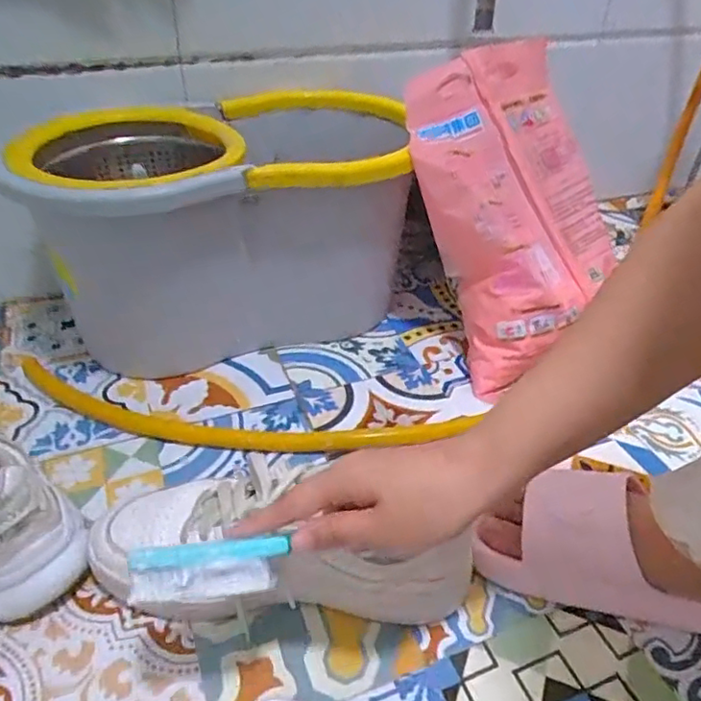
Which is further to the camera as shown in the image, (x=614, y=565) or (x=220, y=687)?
(x=614, y=565)

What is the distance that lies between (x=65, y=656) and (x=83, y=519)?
0.392 feet

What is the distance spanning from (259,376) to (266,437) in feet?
0.339

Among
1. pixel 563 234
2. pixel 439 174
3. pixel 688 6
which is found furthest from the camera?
pixel 688 6

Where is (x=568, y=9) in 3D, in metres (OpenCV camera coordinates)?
(0.294, -0.459, 0.791)

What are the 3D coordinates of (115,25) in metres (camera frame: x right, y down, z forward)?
(-0.318, -0.441, 0.801)

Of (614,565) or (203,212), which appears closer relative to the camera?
(614,565)

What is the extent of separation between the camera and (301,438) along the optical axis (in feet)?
1.857

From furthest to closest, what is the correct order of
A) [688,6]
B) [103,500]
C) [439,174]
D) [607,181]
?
[607,181] > [688,6] > [439,174] > [103,500]

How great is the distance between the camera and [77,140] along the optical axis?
63.4 centimetres

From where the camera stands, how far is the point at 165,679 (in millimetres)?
411

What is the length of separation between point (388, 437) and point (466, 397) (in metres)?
0.113

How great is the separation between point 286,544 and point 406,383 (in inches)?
13.33

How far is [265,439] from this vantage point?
57.1 cm

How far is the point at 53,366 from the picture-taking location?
662 mm

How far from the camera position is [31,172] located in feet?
1.733

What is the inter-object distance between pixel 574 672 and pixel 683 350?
0.826 feet

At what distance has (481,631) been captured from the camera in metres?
0.439

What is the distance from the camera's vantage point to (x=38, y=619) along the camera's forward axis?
1.449 feet

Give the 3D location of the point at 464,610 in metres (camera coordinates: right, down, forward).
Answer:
(0.086, 0.197, 0.449)

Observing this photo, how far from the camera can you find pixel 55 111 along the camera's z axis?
68.9cm

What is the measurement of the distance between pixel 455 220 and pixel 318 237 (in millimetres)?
150
